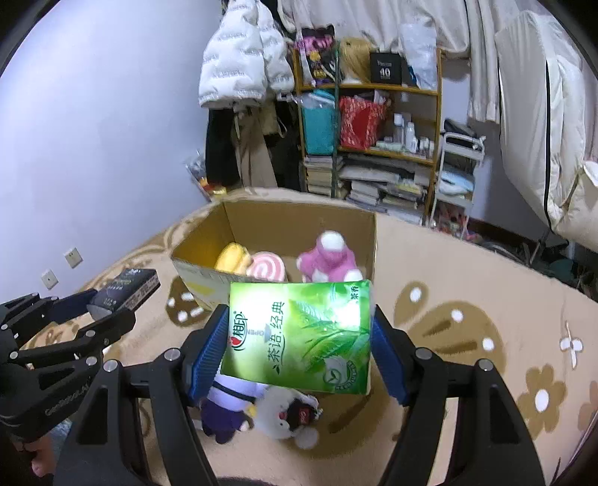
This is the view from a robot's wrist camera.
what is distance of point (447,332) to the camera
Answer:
255 millimetres
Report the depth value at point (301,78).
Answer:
912 millimetres
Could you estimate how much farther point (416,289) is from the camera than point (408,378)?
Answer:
261 millimetres
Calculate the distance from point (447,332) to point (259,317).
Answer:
283 millimetres
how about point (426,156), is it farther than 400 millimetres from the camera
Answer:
yep
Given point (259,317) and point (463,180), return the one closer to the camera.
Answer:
point (259,317)
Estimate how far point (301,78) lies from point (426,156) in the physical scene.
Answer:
707 millimetres
